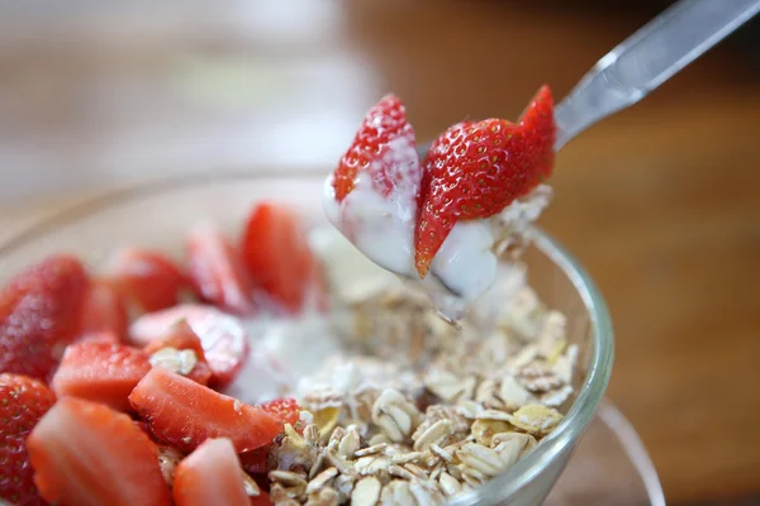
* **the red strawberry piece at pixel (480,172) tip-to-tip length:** 32 millimeters
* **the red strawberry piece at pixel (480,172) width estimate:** 16 millimeters
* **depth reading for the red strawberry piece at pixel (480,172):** 206 millimeters
